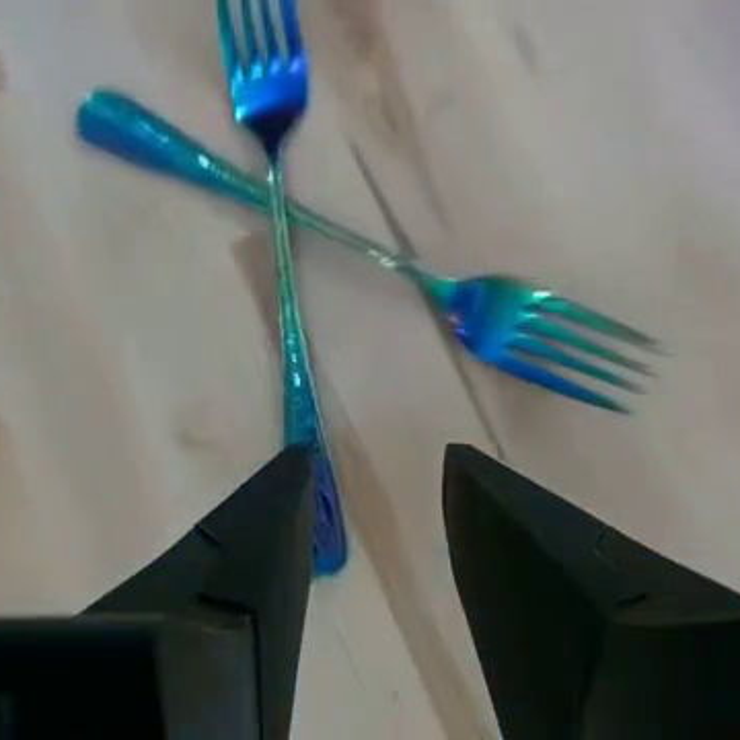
To aim the arm at the teal fork at <512, 321>, jog it 3.8 cm right and 0.4 cm up.
Projected onto the approach axis, the distance from the fingertips to the teal fork at <512, 321> comes to 7.6 cm.
Measured at the fingertips, my distance to the blue fork at <266, 72> is 13.6 cm.
